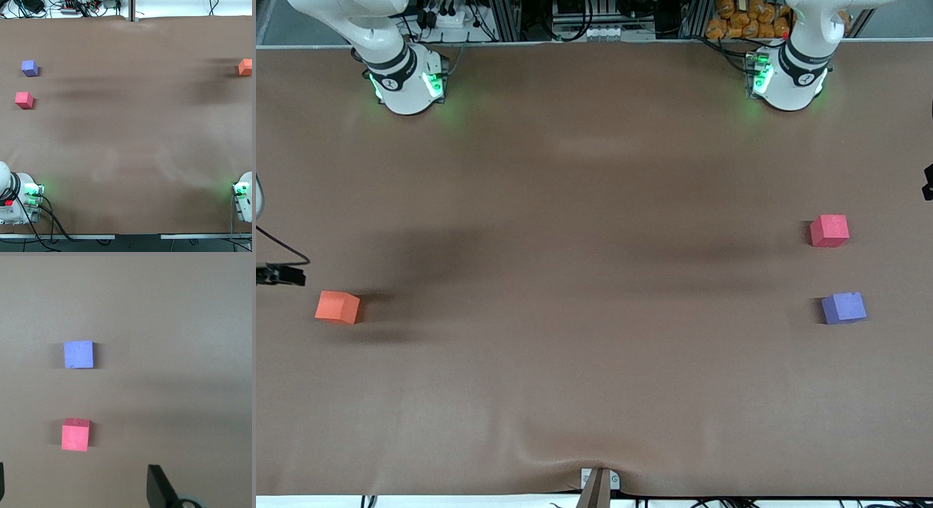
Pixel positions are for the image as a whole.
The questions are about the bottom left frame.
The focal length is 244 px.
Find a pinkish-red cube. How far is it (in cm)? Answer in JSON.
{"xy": [75, 434], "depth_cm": 55.7}
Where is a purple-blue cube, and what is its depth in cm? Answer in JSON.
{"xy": [78, 354], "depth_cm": 53.2}
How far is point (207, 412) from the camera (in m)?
0.60
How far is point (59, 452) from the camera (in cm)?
62.5
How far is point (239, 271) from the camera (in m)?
0.55
